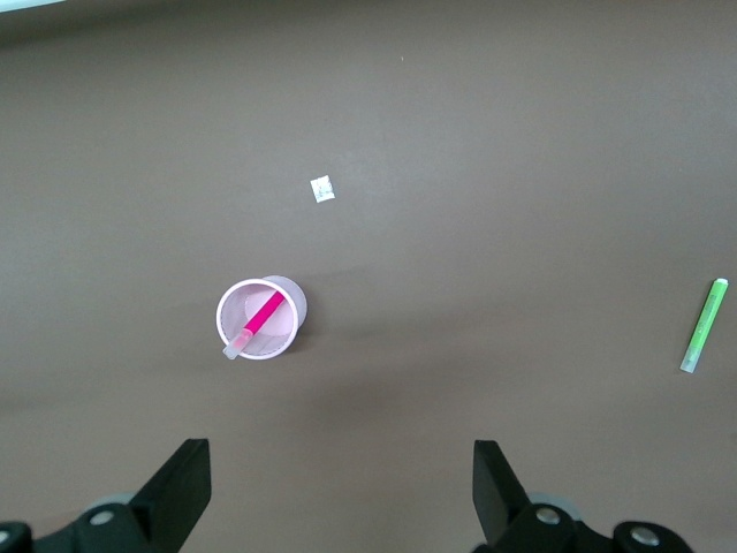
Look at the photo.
- How far is the small paper scrap at pixel (320,188) from where the picture was taken?
A: 47.8 inches
B: 4.9 inches
C: 22.3 inches
D: 10.4 inches
- C
- Where along the depth axis is pixel (513,115), counting from the camera?
A: 47.5 inches
B: 22.1 inches
C: 10.3 inches
D: 102.0 inches
- B
- Find the distance between pixel (207,324) and the small paper scrap at pixel (320,188).
A: 9.1 inches
B: 17.2 inches
- A
- Depth estimate for pixel (104,177), please.
A: 37.6 inches
B: 63.9 inches
C: 22.1 inches
- C
- i need the depth for pixel (341,302)
A: 42.7 inches
B: 22.9 inches
- B
- I want to know how far pixel (409,322) is from the camera.
A: 23.1 inches
B: 38.1 inches
- A
- Estimate how far from the lens pixel (113,273) is.
A: 42.2 inches
B: 78.8 inches
C: 12.1 inches
D: 22.6 inches
- D
